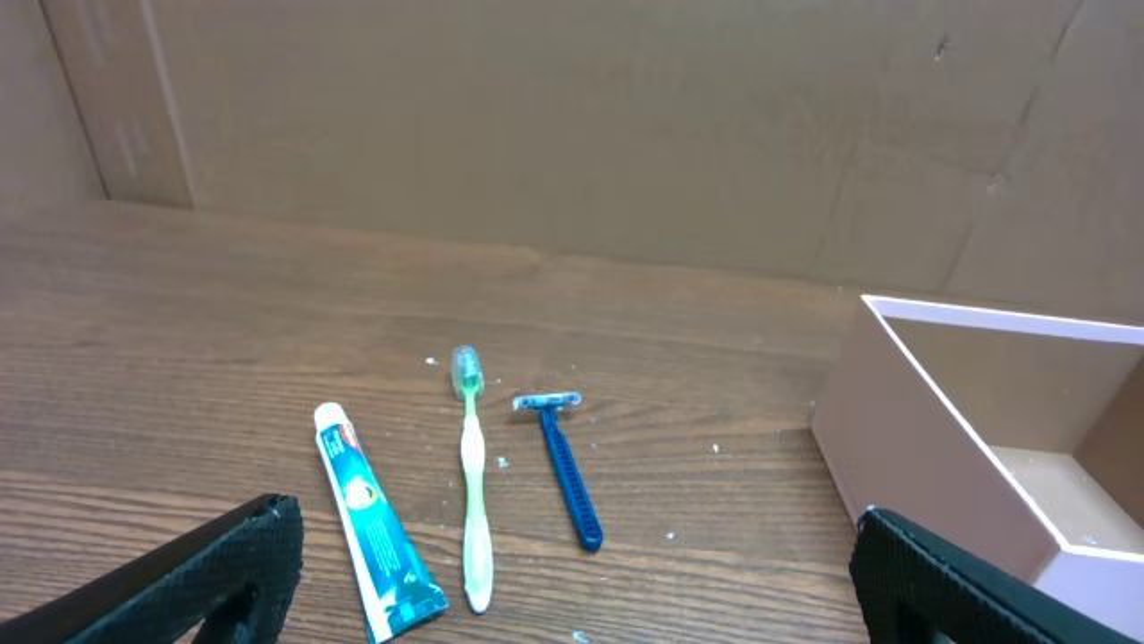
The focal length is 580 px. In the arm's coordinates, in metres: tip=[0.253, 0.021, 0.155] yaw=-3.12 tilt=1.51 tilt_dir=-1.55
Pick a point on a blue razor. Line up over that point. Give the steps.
Blue razor: pixel (546, 403)
Spot straight below the gripper: below the image
Gap right in the image ≈ 0.000 m
Gap up in the image ≈ 0.232 m
Image right, in the arm's axes = (cos(yaw), sin(yaw)) = (cos(-3.12), sin(-3.12)) = (-1.000, -0.022)
Image up, in the arm's axes = (-sin(yaw), cos(yaw)) = (0.022, -1.000)
Move = gap right * image right + gap up * image up = 0.000 * (-1.000, -0.022) + 0.232 * (0.022, -1.000) = (0.005, -0.232) m
Target = tip + move = (0.253, 0.021) + (0.005, -0.232) = (0.258, -0.211) m
Length of the move = sqrt(0.005^2 + (-0.232)^2) = 0.232 m
Lined up already (within 0.02 m)? 0.232 >= 0.02, so no
